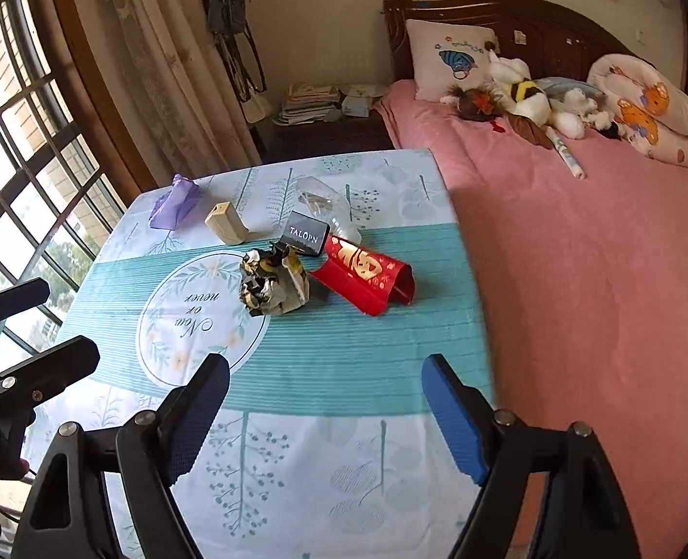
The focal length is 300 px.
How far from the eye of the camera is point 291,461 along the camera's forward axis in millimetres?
221

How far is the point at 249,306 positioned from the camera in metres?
0.295

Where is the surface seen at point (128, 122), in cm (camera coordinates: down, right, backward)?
(-49.6, -67.4, -65.7)

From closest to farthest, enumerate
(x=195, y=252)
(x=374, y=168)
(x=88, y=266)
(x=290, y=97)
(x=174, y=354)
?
(x=174, y=354)
(x=195, y=252)
(x=374, y=168)
(x=88, y=266)
(x=290, y=97)

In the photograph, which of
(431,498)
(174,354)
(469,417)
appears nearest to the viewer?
(469,417)

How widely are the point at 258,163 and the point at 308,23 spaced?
715 mm

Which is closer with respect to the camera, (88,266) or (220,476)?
(220,476)

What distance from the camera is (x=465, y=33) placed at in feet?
2.663

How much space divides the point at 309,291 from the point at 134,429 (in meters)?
0.272

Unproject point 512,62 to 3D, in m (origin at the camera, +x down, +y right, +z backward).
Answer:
(-0.807, 0.655, -0.765)

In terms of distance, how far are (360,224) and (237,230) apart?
6.53 inches

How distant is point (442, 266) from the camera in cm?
32.6

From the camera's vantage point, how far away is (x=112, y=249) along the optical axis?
46.2 cm

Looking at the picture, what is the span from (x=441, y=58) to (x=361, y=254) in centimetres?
103.8

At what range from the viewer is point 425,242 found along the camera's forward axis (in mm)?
351

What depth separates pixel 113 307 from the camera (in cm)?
36.4

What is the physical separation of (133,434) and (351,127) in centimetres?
114.8

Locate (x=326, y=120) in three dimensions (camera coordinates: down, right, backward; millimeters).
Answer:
(-609, -62, -1029)

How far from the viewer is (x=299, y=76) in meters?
1.145

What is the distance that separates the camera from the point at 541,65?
0.882 meters

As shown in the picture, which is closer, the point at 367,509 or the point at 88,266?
the point at 367,509

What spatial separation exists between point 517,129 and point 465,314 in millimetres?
810

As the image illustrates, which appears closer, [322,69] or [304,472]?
[304,472]
